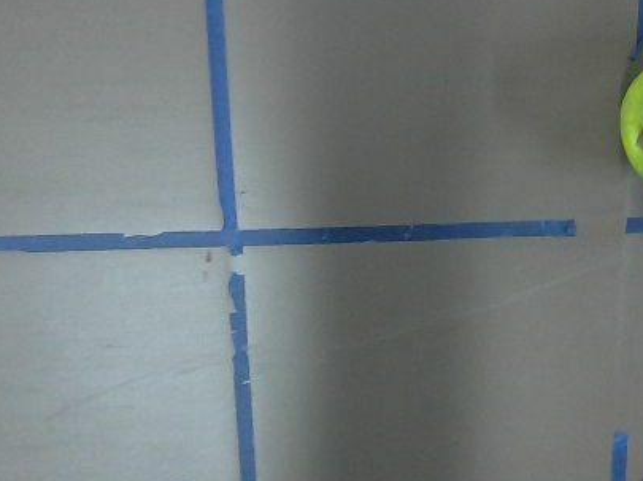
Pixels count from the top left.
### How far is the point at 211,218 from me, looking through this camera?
0.434 metres

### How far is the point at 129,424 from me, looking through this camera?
0.462 metres

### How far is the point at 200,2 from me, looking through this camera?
0.408 metres

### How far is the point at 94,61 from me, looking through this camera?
0.415 metres

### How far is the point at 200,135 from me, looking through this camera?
0.424 metres

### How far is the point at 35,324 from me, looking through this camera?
0.447 metres

